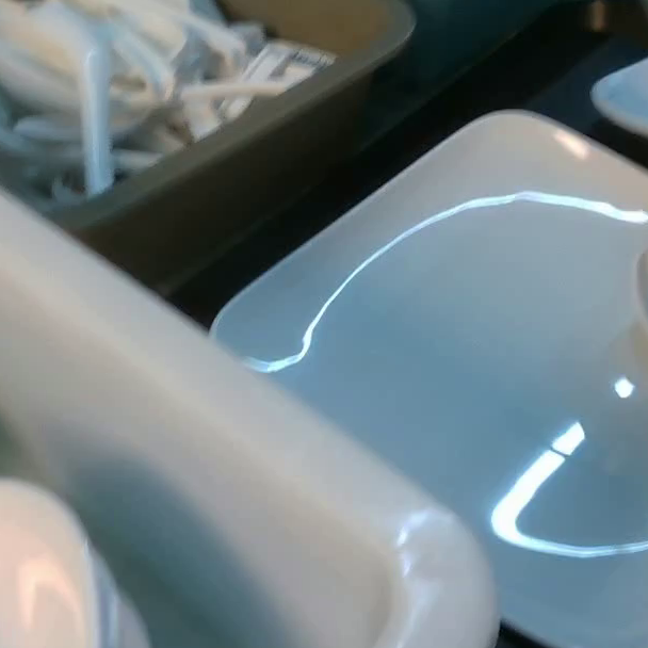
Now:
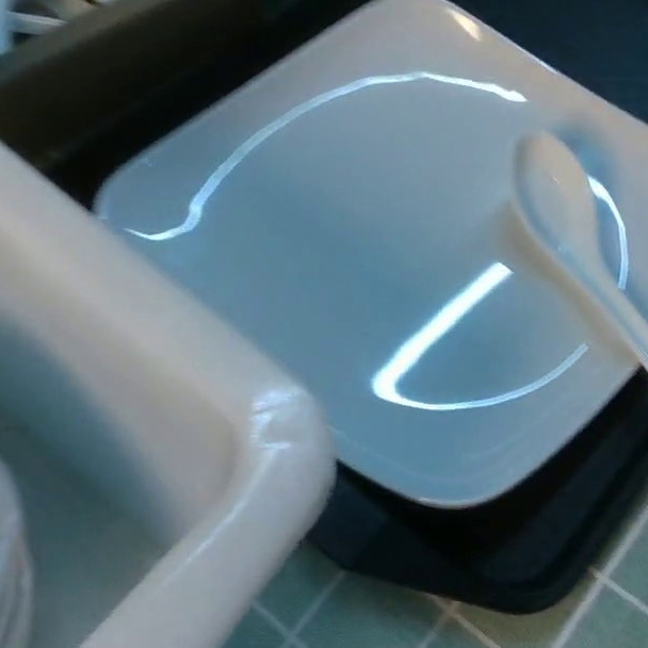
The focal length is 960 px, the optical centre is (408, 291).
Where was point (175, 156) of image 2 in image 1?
[279, 287]
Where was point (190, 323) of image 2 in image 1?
[329, 457]
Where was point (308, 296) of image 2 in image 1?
[426, 430]
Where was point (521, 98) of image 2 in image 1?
[635, 214]
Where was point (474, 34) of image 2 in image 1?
[579, 150]
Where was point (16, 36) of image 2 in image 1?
[117, 173]
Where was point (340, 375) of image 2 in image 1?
[467, 517]
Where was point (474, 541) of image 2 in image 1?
out of view
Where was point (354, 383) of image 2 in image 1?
[483, 526]
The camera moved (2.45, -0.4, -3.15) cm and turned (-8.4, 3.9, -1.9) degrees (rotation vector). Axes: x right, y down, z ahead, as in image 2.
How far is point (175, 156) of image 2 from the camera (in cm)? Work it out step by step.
Same point in image 1: (279, 287)
Lens distortion: small
Without the rotation = (279, 287) rotated by (8.4, -3.9, 1.9) degrees = (212, 139)
Disparity in x = 212 - 175 = 37 px
Pixels from centre = 212 - 408 = -196 px
Depth = (focal length * move right - pixels from centre * move ahead) / disparity = (960 * 2.45 - (-196) * (-3.15)) / 37 = (2352 - 617.4) / 37 = 1734.6 / 37 = 46.9 cm
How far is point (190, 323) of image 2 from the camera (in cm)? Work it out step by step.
Same point in image 1: (329, 457)
Lens distortion: small
Without the rotation = (329, 457) rotated by (8.4, -3.9, 1.9) degrees = (261, 312)
Disparity in x = 261 - 190 = 71 px
Pixels from centre = 261 - 408 = -147 px
Depth = (focal length * move right - pixels from centre * move ahead) / disparity = (960 * 2.45 - (-147) * (-3.15)) / 71 = (2352 - 463.05) / 71 = 1888.95 / 71 = 26.6 cm
